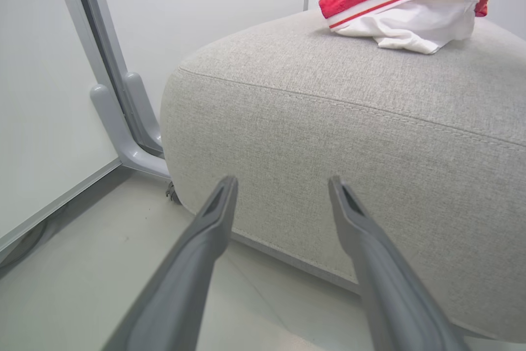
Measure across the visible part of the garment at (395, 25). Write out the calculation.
Actual span ≈ 15.9 cm
Endpoints: (329, 25), (473, 25)
Span in pixels = 473 - 329 = 144 px
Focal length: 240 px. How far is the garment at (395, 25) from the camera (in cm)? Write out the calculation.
Distance from the camera = focal length * actual span / span in pixels = 240 * 15.9 / 144 = 26.5 cm
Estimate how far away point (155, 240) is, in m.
0.472
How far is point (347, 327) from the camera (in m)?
0.372
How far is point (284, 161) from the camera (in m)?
0.244
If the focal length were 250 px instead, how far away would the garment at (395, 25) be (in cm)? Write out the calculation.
Distance from the camera = focal length * actual span / span in pixels = 250 * 15.9 / 144 = 27.6 cm
